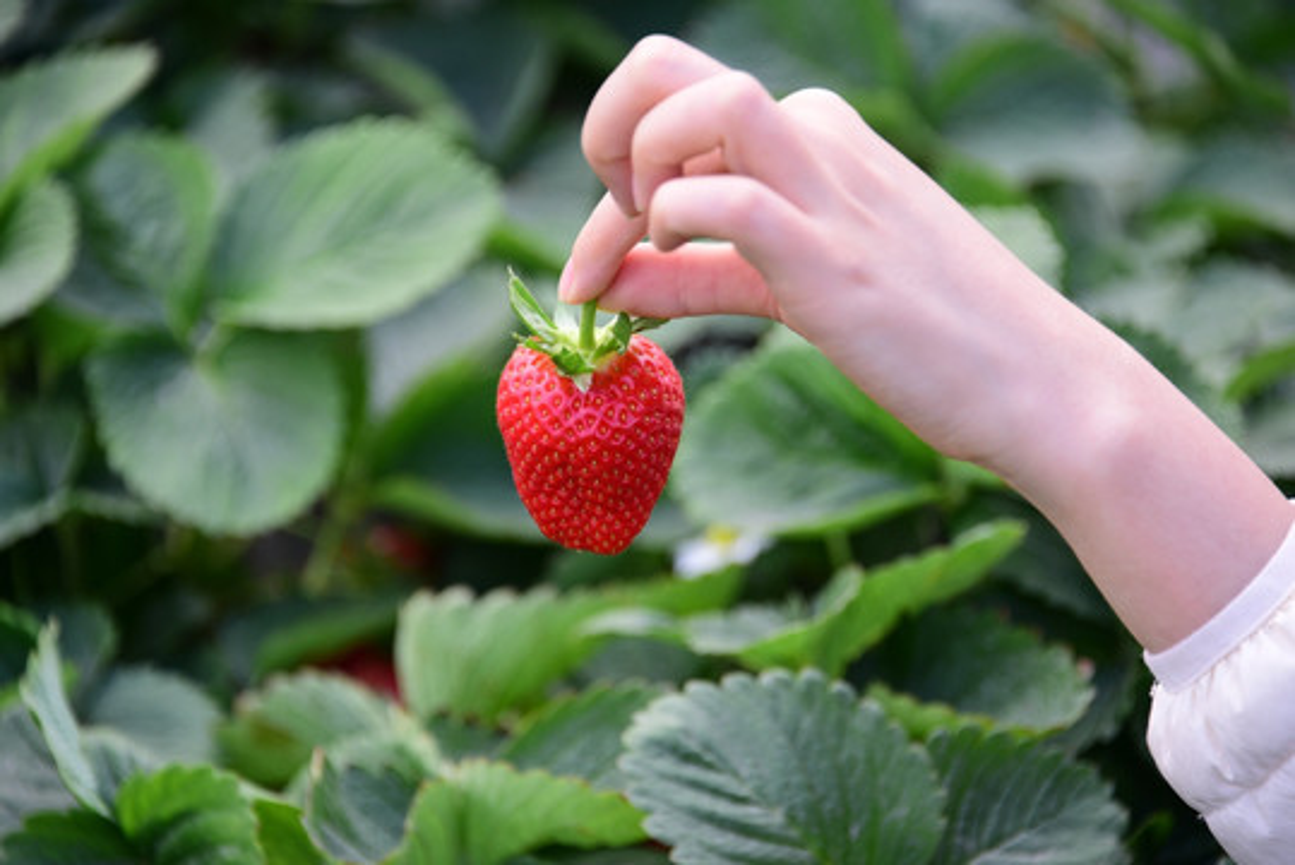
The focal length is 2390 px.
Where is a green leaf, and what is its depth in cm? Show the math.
Pixel: (868, 604)
Endpoints: (697, 649), (1022, 537)
Size in pixels = √((1022 − 697)² + (649 − 537)²) = 344 px
Actual size ≈ 8.3 cm
Depth = focal length × actual size ÷ size in pixels = 2390 × 8.3 ÷ 344 = 57.7 cm
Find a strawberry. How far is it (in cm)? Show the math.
Pixel: (587, 424)
Endpoints: (585, 306), (606, 553)
Size in pixels = √((606 − 585)² + (553 − 306)²) = 248 px
Actual size ≈ 4.9 cm
Depth = focal length × actual size ÷ size in pixels = 2390 × 4.9 ÷ 248 = 47.2 cm
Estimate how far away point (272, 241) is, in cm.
73.4
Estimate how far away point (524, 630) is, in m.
0.624
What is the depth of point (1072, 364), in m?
0.431
